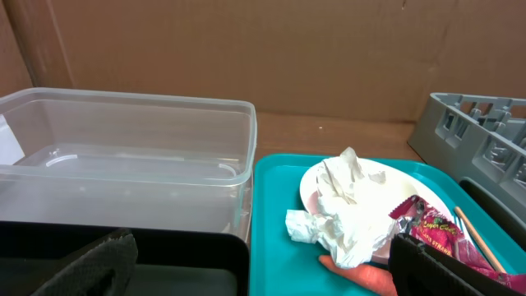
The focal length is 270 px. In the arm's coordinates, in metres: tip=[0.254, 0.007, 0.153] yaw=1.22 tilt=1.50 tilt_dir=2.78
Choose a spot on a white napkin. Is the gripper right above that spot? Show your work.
White napkin: pixel (353, 227)
Going straight down, the gripper lands: below the image
Offset right in the image ≈ 0.092 m
Offset up in the image ≈ 0.108 m
Image right, in the arm's axes = (cos(yaw), sin(yaw)) = (cos(1.22), sin(1.22)) = (0.344, 0.939)
Image up, in the arm's axes = (-sin(yaw), cos(yaw)) = (-0.939, 0.344)
Move = offset right * image right + offset up * image up = 0.092 * (0.344, 0.939) + 0.108 * (-0.939, 0.344) = (-0.070, 0.124) m
New position = tip + move = (0.254, 0.007) + (-0.070, 0.124) = (0.184, 0.131) m
Length of the move = sqrt((-0.070)^2 + 0.124^2) = 0.142 m
Lined up (within 0.02 m)? 0.142 >= 0.02, so no
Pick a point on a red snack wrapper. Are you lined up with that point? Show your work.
Red snack wrapper: pixel (431, 228)
Going straight down, the gripper lands: below the image
Offset right in the image ≈ 0.156 m
Offset up in the image ≈ 0.098 m
Image right, in the arm's axes = (cos(yaw), sin(yaw)) = (cos(1.22), sin(1.22)) = (0.344, 0.939)
Image up, in the arm's axes = (-sin(yaw), cos(yaw)) = (-0.939, 0.344)
Move = offset right * image right + offset up * image up = 0.156 * (0.344, 0.939) + 0.098 * (-0.939, 0.344) = (-0.038, 0.180) m
New position = tip + move = (0.254, 0.007) + (-0.038, 0.180) = (0.216, 0.187) m
Length of the move = sqrt((-0.038)^2 + 0.180^2) = 0.184 m
Lined up (within 0.02 m)? 0.184 >= 0.02, so no
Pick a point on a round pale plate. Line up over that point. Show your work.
Round pale plate: pixel (408, 187)
Going straight down, the gripper lands: below the image
Offset right in the image ≈ 0.217 m
Offset up in the image ≈ 0.230 m
Image right, in the arm's axes = (cos(yaw), sin(yaw)) = (cos(1.22), sin(1.22)) = (0.344, 0.939)
Image up, in the arm's axes = (-sin(yaw), cos(yaw)) = (-0.939, 0.344)
Move = offset right * image right + offset up * image up = 0.217 * (0.344, 0.939) + 0.230 * (-0.939, 0.344) = (-0.141, 0.283) m
New position = tip + move = (0.254, 0.007) + (-0.141, 0.283) = (0.113, 0.290) m
Length of the move = sqrt((-0.141)^2 + 0.283^2) = 0.316 m
Lined up to begin with (within 0.02 m)? 0.316 >= 0.02, so no
